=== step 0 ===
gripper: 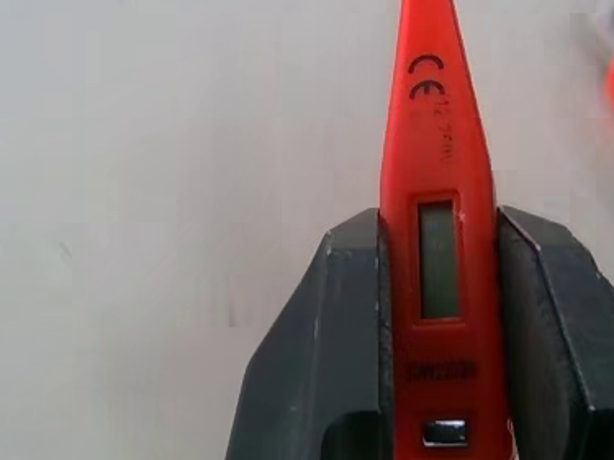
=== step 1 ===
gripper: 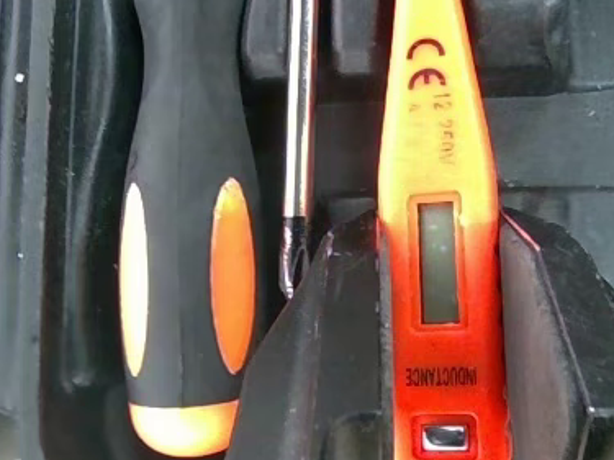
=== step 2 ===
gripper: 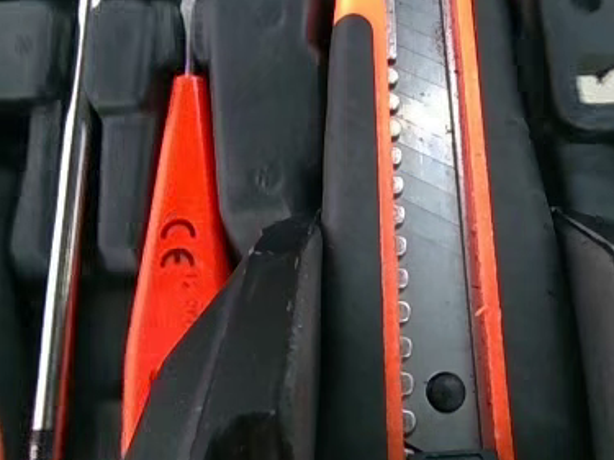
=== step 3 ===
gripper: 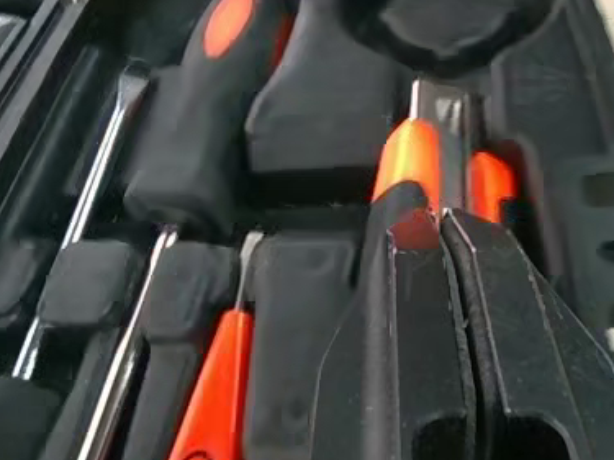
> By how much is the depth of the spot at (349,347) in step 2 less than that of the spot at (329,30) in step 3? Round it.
9 centimeters
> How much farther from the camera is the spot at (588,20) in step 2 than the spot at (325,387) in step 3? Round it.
3 centimeters
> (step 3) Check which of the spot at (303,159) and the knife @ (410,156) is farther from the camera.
the spot at (303,159)
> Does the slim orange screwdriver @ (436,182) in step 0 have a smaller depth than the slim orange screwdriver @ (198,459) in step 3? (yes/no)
yes
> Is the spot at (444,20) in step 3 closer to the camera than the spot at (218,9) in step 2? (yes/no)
no
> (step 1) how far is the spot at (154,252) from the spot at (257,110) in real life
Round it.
3 centimeters
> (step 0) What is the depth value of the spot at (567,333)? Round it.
6 centimeters
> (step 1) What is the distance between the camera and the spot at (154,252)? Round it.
11 centimeters
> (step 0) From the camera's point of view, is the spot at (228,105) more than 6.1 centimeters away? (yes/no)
yes
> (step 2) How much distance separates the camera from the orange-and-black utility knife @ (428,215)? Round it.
9 centimeters
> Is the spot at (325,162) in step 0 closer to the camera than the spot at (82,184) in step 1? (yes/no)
no
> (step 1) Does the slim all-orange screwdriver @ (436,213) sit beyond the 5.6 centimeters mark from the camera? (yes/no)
yes
